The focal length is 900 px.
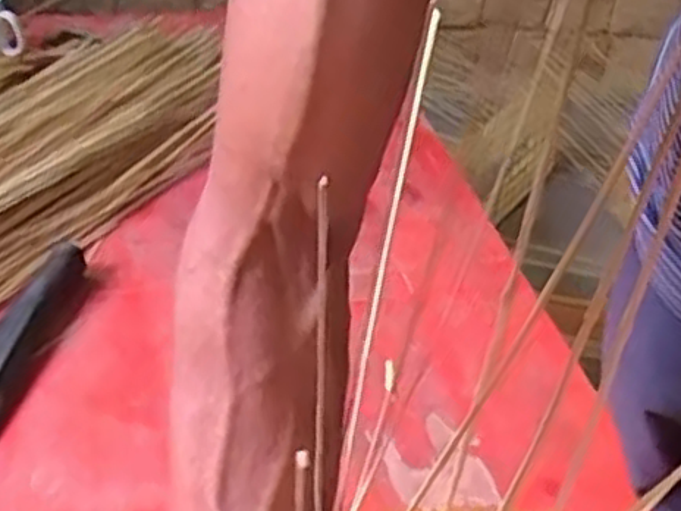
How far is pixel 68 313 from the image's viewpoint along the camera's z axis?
779 mm

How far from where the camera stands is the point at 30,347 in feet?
2.411

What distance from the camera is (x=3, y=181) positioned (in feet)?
2.926

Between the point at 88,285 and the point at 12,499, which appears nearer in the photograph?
the point at 12,499

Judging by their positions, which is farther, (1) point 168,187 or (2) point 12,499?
(1) point 168,187

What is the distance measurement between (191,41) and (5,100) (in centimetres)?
24.7

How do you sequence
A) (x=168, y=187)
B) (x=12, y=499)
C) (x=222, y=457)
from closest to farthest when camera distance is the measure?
(x=222, y=457) < (x=12, y=499) < (x=168, y=187)

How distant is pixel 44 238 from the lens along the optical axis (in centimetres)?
85.3

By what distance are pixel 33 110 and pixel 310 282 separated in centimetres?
71.6

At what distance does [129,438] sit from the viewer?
698 millimetres

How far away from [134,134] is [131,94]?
0.073 metres

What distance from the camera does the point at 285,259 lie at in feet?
1.212

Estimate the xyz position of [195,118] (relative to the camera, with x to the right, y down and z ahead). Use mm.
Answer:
(-170, -161, 1061)

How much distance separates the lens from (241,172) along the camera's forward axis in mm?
356

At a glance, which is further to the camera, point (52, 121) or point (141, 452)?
point (52, 121)

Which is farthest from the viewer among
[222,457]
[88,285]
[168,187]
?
[168,187]

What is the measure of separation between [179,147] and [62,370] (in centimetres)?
35.6

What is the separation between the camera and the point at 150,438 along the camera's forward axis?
699mm

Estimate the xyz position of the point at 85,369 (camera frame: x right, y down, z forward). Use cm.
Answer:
(-20.8, 9.3, 74.3)

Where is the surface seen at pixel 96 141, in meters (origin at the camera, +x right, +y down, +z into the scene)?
(-0.265, -0.123, 0.980)

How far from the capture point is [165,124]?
1036mm

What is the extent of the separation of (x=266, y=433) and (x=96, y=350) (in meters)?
0.439

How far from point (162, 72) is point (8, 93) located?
0.179 m
